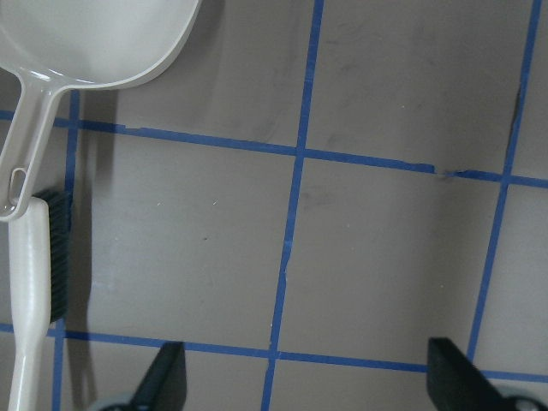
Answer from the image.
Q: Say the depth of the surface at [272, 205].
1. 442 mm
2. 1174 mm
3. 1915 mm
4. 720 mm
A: 1
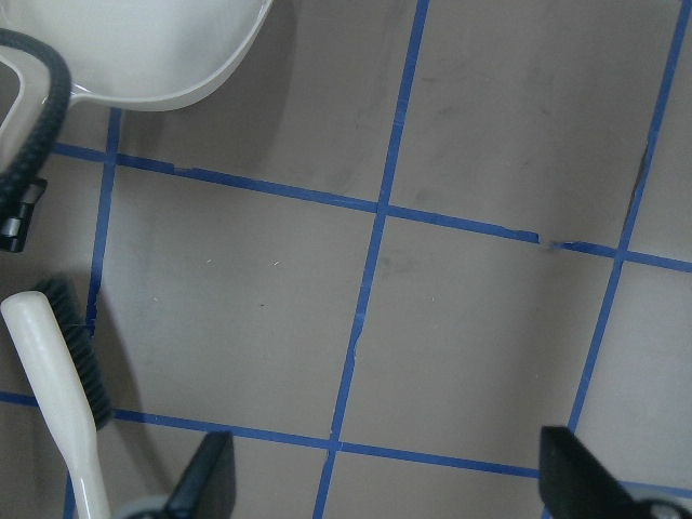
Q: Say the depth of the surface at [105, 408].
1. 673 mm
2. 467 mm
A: 2
